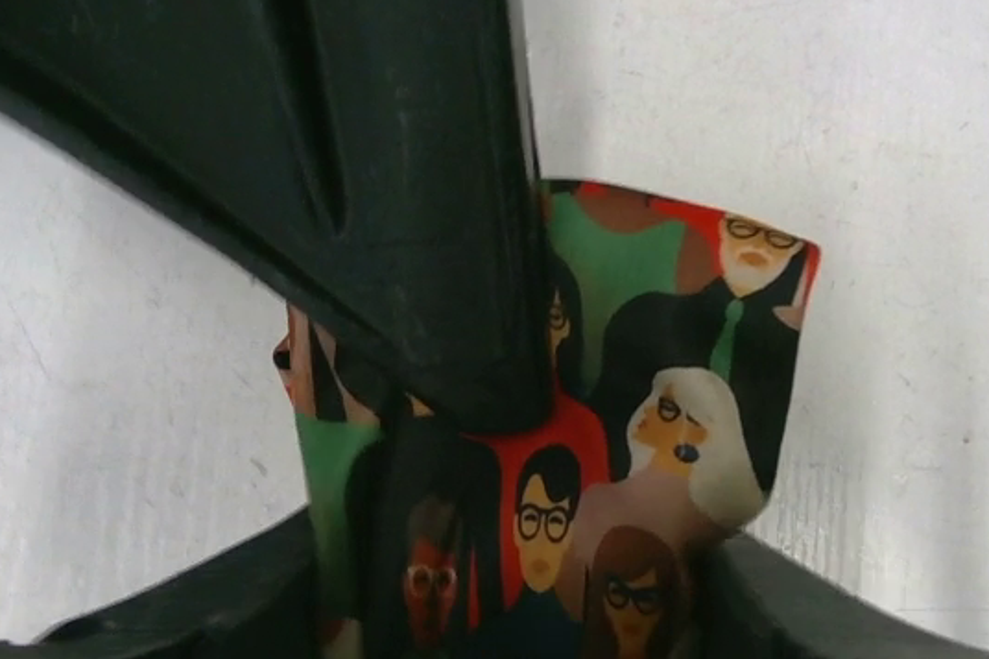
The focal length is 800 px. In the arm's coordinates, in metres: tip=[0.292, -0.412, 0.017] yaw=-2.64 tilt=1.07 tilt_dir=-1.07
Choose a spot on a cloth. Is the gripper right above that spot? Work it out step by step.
Cloth: pixel (508, 545)
Where the gripper would land: (523, 484)
Error right in the picture: about 0.000 m
Error up in the picture: about -0.010 m
Picture right, in the arm's axes = (cos(yaw), sin(yaw)) = (cos(-2.64), sin(-2.64)) = (-0.877, -0.481)
Picture up, in the arm's axes = (-sin(yaw), cos(yaw)) = (0.481, -0.877)
Move = error right * picture right + error up * picture up = 0.000 * (-0.877, -0.481) + (-0.010) * (0.481, -0.877) = (-0.005, 0.009) m
New position = tip + move = (0.292, -0.412) + (-0.005, 0.009) = (0.287, -0.403) m
Length of the move = sqrt((-0.005)^2 + 0.009^2) = 0.010 m
Lined up (within 0.02 m)? 0.010 < 0.02, so yes
